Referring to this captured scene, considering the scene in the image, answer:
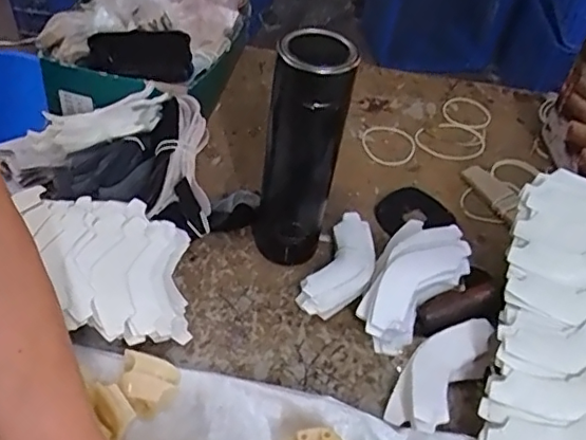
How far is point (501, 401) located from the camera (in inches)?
18.33

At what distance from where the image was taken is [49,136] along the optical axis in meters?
0.58

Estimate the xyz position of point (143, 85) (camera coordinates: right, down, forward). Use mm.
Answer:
(-157, -141, 612)

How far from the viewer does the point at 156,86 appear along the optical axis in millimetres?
620

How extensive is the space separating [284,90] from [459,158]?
1.145 feet

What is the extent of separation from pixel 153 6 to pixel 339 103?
28.3cm

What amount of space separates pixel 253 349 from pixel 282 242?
107 mm

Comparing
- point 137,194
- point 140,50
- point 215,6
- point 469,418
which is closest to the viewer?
point 469,418

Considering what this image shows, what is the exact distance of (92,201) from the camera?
0.55m

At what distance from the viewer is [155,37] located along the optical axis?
2.034 ft

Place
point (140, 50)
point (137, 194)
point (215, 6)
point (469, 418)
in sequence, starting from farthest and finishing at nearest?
1. point (215, 6)
2. point (140, 50)
3. point (137, 194)
4. point (469, 418)

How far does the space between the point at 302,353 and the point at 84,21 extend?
0.42m

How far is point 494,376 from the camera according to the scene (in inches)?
18.56

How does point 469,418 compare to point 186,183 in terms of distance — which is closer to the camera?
point 469,418

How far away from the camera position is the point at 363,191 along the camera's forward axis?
675 millimetres

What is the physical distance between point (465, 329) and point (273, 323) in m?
0.17

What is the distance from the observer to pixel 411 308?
53.0cm

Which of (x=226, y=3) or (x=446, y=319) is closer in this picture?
(x=446, y=319)

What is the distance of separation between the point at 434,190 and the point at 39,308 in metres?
0.48

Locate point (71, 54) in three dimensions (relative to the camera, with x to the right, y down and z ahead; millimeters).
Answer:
(-239, -178, 629)

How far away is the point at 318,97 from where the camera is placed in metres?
0.46

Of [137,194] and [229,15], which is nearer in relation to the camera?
[137,194]

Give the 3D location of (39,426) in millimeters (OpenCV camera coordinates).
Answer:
(-132, 108, 303)
